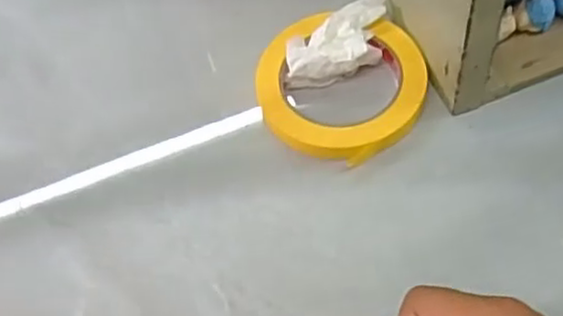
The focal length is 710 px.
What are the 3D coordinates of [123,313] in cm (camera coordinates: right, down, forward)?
(-9.0, 8.9, 41.4)

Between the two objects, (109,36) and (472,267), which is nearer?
(472,267)

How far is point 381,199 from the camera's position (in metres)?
0.428

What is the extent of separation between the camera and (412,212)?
42.0 centimetres

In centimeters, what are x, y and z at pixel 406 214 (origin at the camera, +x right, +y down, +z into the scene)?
(7.5, 3.4, 42.0)

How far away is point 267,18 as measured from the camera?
521 mm

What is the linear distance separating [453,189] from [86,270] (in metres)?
0.224

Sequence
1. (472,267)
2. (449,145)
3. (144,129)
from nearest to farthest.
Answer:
(472,267)
(449,145)
(144,129)

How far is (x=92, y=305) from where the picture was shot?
1.373 feet

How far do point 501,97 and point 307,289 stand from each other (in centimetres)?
17.5

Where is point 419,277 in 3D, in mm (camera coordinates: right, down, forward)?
(78, 67, 397)

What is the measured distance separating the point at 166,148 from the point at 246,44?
99 millimetres

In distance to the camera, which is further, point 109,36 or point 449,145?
point 109,36

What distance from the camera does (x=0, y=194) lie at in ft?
1.530

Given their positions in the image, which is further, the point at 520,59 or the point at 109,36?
the point at 109,36

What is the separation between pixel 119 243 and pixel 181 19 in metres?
0.176

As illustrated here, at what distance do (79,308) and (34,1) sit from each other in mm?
251

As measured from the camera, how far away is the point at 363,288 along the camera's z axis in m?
0.402

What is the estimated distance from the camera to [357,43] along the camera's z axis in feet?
1.488

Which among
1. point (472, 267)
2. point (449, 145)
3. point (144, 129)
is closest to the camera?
point (472, 267)

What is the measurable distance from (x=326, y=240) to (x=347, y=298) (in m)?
0.038

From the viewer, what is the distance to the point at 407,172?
433 mm

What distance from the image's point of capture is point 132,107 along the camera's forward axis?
490 mm
